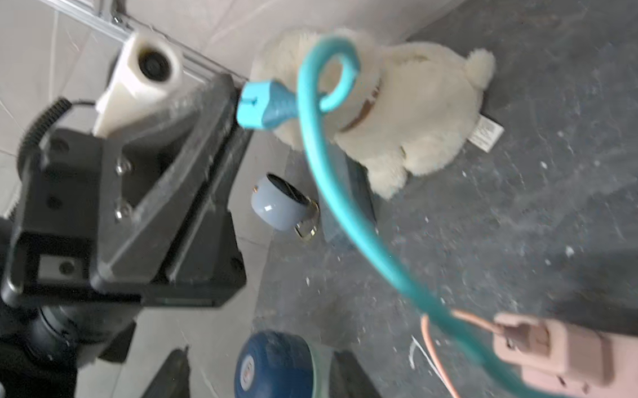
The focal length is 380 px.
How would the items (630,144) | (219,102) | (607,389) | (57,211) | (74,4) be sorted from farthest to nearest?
(74,4), (630,144), (607,389), (57,211), (219,102)

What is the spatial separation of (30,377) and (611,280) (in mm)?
359

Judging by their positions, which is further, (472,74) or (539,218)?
(472,74)

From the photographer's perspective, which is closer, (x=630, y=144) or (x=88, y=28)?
(x=630, y=144)

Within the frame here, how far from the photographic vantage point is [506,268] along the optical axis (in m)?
0.343

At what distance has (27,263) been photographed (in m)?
0.133

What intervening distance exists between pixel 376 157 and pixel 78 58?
0.572 meters

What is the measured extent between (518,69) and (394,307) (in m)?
0.251

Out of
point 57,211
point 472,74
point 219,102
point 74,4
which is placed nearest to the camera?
point 219,102

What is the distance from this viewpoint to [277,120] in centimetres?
11.9

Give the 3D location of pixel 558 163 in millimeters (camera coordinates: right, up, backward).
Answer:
(187, 29, -332)

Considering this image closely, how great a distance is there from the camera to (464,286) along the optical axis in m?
0.369

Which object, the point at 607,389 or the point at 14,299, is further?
the point at 607,389

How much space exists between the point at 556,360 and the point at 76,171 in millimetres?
256

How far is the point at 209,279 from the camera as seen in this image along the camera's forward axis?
150 millimetres

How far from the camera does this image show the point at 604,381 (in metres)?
0.253

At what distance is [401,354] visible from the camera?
402mm

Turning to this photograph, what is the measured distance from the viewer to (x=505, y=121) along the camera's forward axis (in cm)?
37.8

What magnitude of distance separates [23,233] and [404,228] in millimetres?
370

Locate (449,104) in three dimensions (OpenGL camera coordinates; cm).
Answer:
(11.8, 8.4, -36.6)

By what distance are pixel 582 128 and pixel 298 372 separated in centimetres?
31.6

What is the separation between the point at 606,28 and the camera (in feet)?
1.085

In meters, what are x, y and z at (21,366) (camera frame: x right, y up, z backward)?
(-0.158, -0.083, -0.191)
